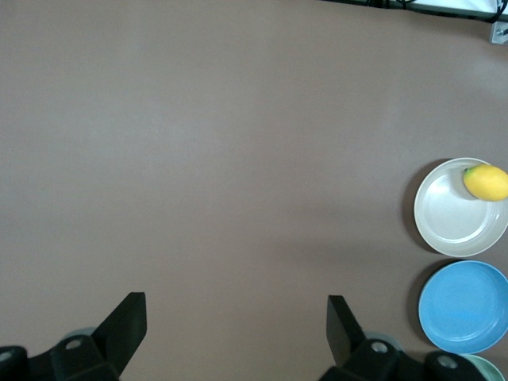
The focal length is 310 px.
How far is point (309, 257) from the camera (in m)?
0.626
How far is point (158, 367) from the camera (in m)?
0.636
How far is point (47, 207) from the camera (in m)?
0.604
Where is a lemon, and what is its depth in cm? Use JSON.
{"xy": [486, 180], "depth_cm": 56.6}
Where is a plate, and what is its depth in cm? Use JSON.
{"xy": [459, 224], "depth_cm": 62.1}
